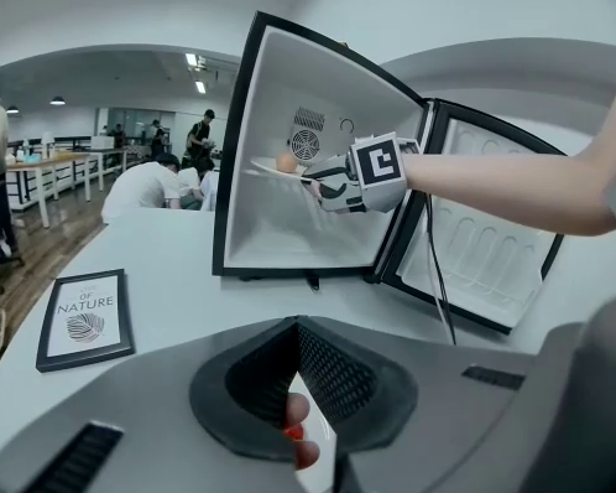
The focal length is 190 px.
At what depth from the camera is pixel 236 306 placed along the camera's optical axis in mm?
326

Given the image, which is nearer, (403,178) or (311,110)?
(403,178)

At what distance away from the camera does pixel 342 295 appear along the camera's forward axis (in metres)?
0.436

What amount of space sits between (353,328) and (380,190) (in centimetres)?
16.0

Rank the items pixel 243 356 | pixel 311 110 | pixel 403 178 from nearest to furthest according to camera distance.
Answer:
pixel 243 356 < pixel 403 178 < pixel 311 110

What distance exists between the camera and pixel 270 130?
16.50 inches

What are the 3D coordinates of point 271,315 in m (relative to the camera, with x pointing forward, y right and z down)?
(0.333, -0.065, 0.127)

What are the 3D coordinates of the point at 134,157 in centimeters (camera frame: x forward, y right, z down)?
(307.7, -413.0, -202.7)

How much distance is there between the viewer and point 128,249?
0.347 m

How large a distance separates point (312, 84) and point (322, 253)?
41.3 cm

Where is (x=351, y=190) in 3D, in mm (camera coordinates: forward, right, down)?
(240, 59, -74)

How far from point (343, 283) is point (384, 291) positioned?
116 mm

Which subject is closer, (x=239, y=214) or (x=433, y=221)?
(x=433, y=221)

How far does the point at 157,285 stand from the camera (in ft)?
0.984

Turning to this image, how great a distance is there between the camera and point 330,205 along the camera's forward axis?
0.259 m

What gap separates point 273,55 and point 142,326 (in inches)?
20.04

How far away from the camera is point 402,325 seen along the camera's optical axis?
0.382m

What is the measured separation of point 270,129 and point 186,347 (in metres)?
0.493

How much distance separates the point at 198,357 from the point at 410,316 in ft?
1.534

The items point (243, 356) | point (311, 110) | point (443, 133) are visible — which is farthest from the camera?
point (311, 110)

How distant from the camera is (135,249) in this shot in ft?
1.176

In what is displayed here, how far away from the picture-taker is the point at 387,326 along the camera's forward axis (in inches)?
14.66

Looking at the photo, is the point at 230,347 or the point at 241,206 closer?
the point at 230,347
